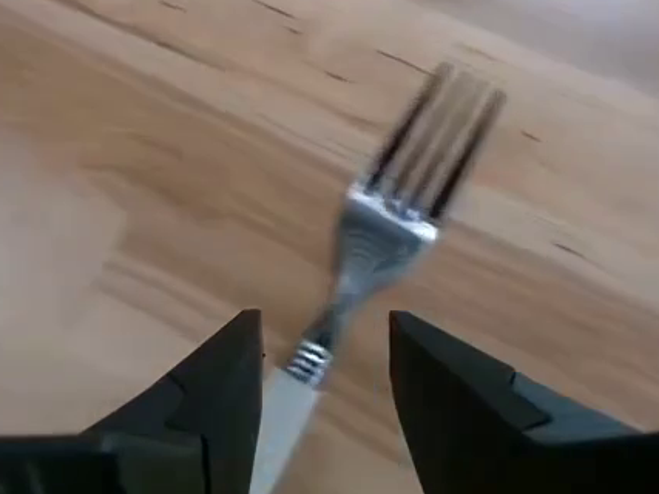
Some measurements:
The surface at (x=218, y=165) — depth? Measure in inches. 5.4
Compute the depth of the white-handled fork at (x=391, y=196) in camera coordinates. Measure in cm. 13.8
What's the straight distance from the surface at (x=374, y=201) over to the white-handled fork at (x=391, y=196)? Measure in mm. 5
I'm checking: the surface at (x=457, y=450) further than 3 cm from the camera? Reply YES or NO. YES
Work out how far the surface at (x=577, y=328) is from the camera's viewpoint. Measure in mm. 134
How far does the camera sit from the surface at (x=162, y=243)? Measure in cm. 13.1
